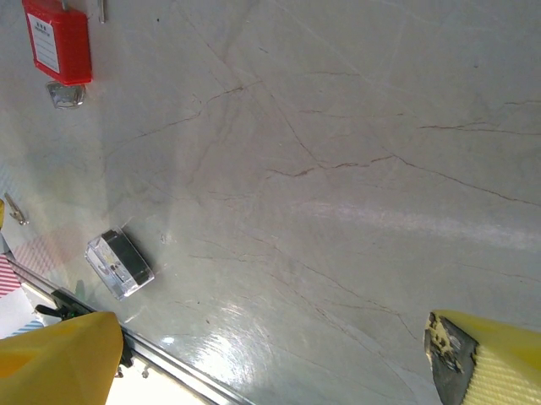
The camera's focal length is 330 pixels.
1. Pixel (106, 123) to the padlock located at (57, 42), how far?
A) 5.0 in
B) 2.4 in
B)
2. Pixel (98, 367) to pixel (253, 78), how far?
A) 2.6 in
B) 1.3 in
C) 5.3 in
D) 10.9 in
C)
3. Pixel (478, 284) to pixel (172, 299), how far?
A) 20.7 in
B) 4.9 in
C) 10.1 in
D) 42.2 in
C)
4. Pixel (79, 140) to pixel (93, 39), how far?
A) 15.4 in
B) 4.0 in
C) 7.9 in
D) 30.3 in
B)
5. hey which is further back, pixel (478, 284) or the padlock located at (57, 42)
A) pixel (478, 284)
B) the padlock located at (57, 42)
B)
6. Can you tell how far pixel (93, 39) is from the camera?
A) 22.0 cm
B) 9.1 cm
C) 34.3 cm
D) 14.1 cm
A)
